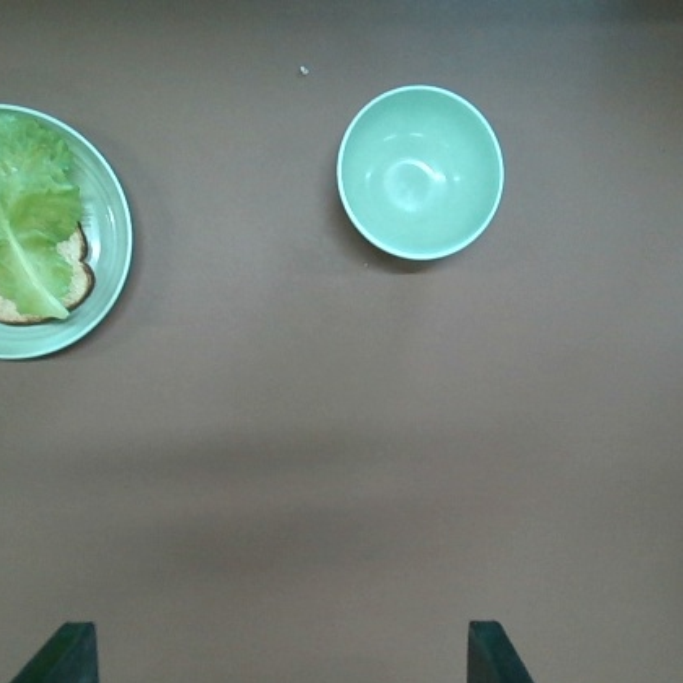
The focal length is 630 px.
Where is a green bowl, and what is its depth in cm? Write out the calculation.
Pixel: (421, 158)
Opposite edges: (420, 85), (420, 259)
Apparent size = 259 − 85 = 174 px
Real size ≈ 13.5 cm
Distance from the camera = focal length × real size ÷ apparent size = 630 × 13.5 ÷ 174 = 48.9 cm
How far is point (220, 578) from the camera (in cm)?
56.9
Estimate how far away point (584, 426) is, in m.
0.589
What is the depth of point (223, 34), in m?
0.523
